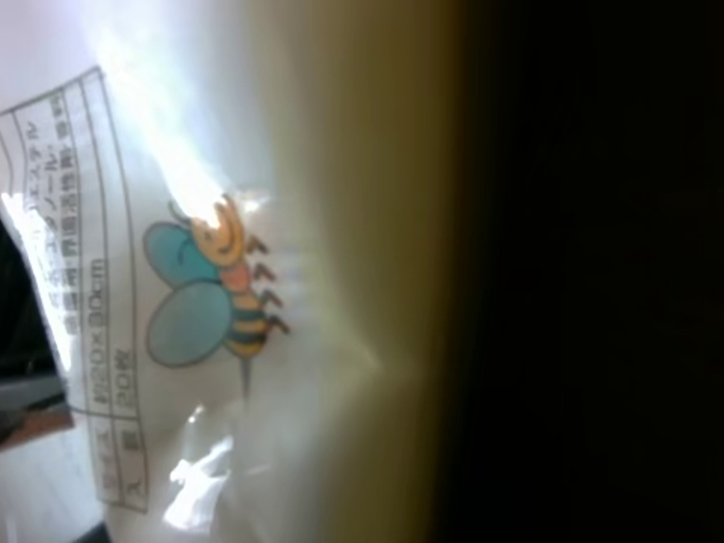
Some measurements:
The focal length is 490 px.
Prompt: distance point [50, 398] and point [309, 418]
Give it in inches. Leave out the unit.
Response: 4.3

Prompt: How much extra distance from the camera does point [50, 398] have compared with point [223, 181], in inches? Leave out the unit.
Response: 2.8

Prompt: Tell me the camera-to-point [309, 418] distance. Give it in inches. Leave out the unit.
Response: 2.4

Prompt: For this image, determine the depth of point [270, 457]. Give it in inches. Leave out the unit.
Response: 2.4

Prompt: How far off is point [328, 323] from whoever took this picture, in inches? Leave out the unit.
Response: 2.5

